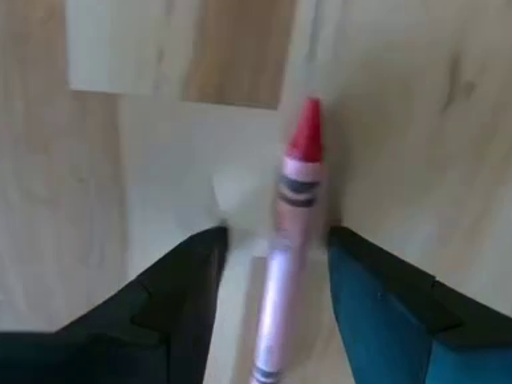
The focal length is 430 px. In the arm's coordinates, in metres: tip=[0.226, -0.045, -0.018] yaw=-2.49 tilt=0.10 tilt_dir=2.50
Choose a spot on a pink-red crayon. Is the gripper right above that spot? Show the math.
Pink-red crayon: at (283, 250)
Where the gripper would land: (277, 248)
Offset right in the picture ≈ 0.001 m
Offset up in the picture ≈ 0.004 m
Picture right, in the arm's axes = (cos(yaw), sin(yaw)) = (cos(-2.49), sin(-2.49)) = (-0.795, -0.606)
Picture up, in the arm's axes = (-sin(yaw), cos(yaw)) = (0.606, -0.795)
Move = offset right · picture right + offset up · picture up = 0.001 · (-0.795, -0.606) + 0.004 · (0.606, -0.795) = (0.002, -0.004) m
Target = tip + move = (0.226, -0.045) + (0.002, -0.004) = (0.228, -0.049) m
Distance to move = √(0.002² + (-0.004)²) = 0.004 m
Lined up (within 0.02 m)? 0.004 < 0.02, so yes
